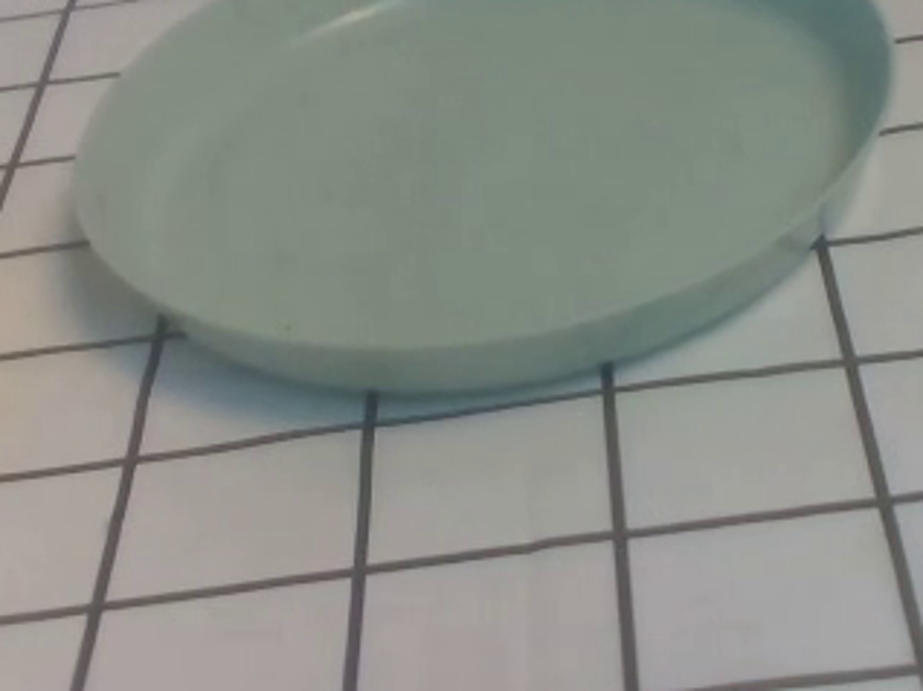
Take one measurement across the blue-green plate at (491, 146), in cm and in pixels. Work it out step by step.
Real size: about 18.3 cm
Edges: (76, 207), (887, 91)
Size in the image = sqrt((887 - 76)^2 + (207 - 91)^2) = 819 px
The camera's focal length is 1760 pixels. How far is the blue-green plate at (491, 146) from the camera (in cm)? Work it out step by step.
Depth = focal length * real size / size in the image = 1760 * 18.3 / 819 = 39.3 cm
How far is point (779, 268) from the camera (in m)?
0.365
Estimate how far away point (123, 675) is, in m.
0.314
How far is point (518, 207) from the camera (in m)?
0.399
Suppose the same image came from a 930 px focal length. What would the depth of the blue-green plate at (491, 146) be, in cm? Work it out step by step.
Depth = focal length * real size / size in the image = 930 * 18.3 / 819 = 20.8 cm
